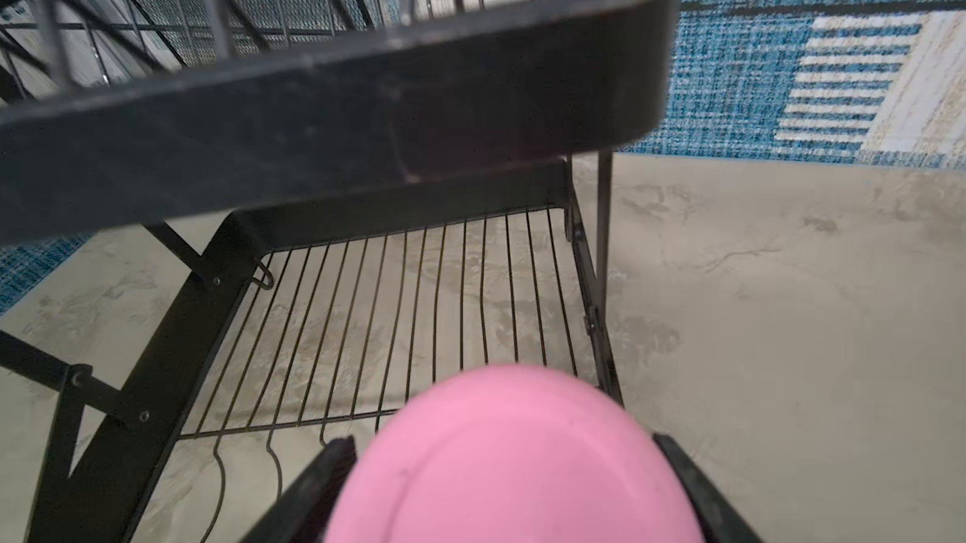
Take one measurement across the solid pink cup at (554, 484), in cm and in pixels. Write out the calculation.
True size ≈ 5.5 cm
Opposite edges: (345, 484), (679, 484)
Size in pixels = 679 - 345 = 334 px
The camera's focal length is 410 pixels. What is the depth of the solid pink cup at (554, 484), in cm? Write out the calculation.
Depth = focal length × true size / size in pixels = 410 × 5.5 / 334 = 6.8 cm
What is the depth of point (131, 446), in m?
0.24
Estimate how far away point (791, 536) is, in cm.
20.3
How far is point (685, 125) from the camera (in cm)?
40.4
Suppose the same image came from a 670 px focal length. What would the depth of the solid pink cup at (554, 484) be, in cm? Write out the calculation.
Depth = focal length × true size / size in pixels = 670 × 5.5 / 334 = 11.0 cm
